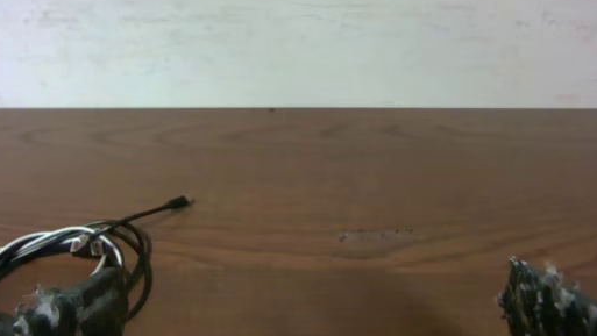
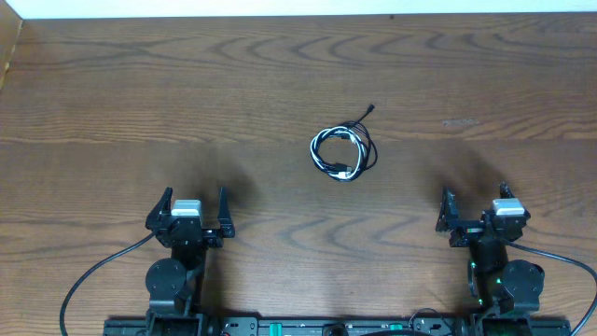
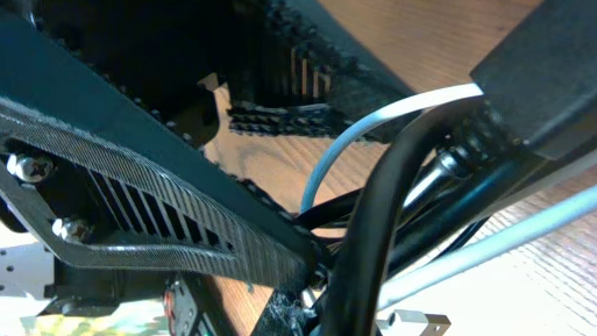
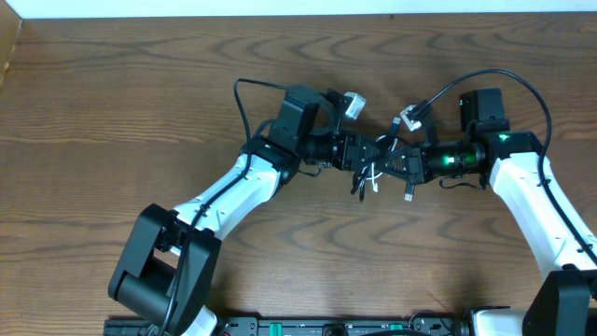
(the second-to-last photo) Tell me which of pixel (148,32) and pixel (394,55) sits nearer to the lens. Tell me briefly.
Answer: Pixel (148,32) is nearer the lens.
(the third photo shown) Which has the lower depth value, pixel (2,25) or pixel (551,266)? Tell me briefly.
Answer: It's pixel (2,25).
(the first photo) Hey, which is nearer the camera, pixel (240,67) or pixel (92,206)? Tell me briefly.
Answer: The nearer one is pixel (92,206).
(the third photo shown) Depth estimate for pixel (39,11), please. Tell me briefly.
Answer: It's 8.8 centimeters away.
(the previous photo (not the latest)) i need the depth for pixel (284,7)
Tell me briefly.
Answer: 10.6 centimeters.
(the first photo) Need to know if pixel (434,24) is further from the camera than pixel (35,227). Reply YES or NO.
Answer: YES.
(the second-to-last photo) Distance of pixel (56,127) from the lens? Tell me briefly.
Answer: 6.9 centimeters or so.
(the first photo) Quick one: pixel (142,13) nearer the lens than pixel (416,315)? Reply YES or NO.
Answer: NO.
